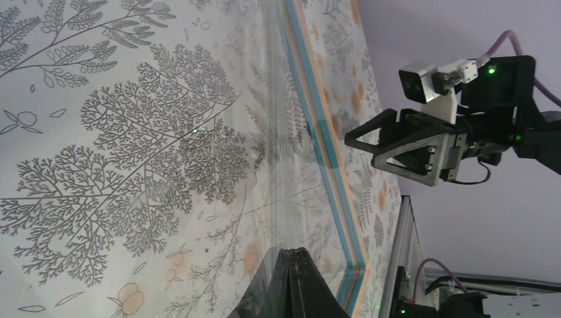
depth at pixel 241,71	22.4 centimetres
camera proximity pixel 363,99 vs pixel 78,253	Pixel 78,253
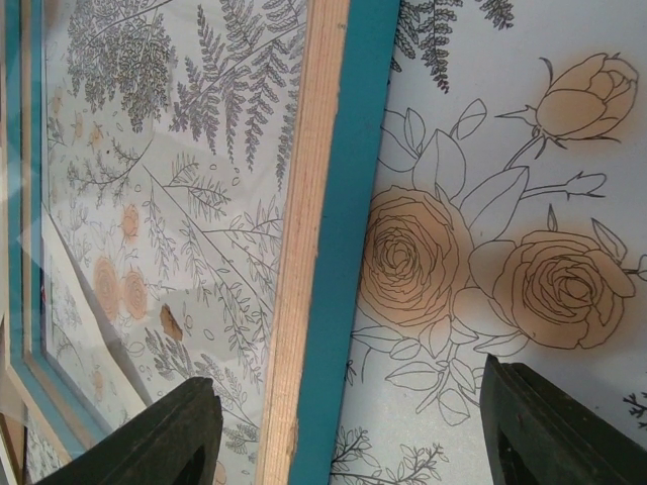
depth at pixel 481,69	10.2 centimetres
camera proximity pixel 120,324 vs pixel 298,298	Pixel 298,298
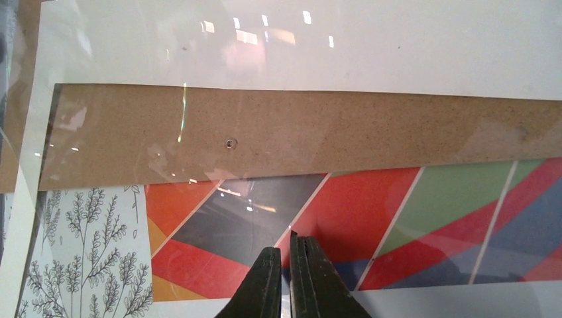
depth at pixel 235,281	10.7 centimetres
camera proximity pixel 12,197 vs pixel 329,157	Pixel 329,157
